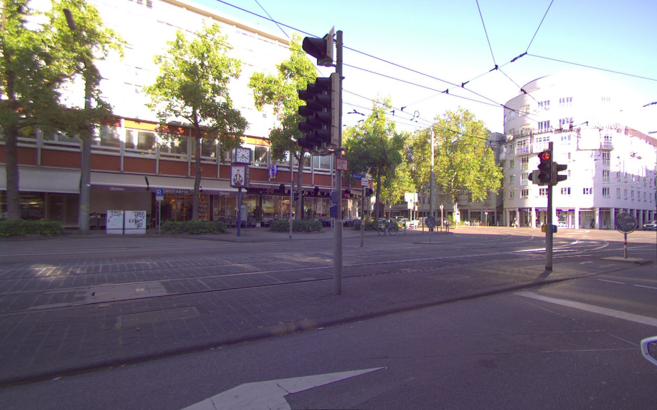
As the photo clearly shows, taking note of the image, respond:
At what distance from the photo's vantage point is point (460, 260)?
9701 mm

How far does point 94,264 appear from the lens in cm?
787

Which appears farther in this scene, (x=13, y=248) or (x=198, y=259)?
(x=13, y=248)

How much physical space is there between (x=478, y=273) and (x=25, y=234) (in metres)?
20.6

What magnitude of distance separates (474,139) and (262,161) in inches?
1790

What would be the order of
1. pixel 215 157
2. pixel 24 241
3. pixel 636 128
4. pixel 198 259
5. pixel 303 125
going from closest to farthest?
pixel 303 125
pixel 198 259
pixel 24 241
pixel 215 157
pixel 636 128

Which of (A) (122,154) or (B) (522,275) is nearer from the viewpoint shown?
(B) (522,275)

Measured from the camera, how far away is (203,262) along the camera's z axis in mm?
8308

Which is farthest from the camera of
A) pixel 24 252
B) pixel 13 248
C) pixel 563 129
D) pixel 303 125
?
pixel 563 129

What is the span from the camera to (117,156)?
23.9 metres

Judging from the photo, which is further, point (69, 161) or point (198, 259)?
point (69, 161)

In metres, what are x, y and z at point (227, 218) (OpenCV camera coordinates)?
(-8.78, 0.92, 28.54)

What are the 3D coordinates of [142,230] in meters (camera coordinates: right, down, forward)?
(-11.84, 1.36, 21.20)

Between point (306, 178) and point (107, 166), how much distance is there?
16.0 metres

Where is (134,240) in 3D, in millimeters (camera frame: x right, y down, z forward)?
(-9730, 1555, 16714)

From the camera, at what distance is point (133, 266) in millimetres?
7679

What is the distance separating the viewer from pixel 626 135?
193ft

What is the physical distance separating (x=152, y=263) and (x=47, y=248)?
767 centimetres

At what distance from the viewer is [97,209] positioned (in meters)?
24.9

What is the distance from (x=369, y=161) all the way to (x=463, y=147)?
39554mm

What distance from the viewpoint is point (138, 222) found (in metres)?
21.1

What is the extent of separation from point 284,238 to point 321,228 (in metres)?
8.45

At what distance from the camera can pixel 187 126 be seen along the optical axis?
2648 centimetres
